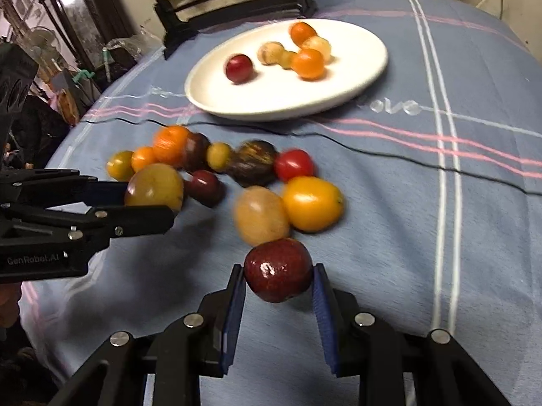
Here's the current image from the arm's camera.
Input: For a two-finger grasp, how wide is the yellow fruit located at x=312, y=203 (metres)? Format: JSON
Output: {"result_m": 0.04}
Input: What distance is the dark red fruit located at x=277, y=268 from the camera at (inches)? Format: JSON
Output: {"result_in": 4}
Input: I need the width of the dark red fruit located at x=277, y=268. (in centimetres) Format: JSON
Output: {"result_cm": 3}
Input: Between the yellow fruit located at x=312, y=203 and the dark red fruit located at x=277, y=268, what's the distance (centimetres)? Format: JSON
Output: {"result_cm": 7}
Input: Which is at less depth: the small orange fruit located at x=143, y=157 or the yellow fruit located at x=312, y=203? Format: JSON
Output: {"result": "yellow fruit"}
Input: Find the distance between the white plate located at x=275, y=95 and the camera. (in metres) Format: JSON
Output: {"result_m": 0.27}
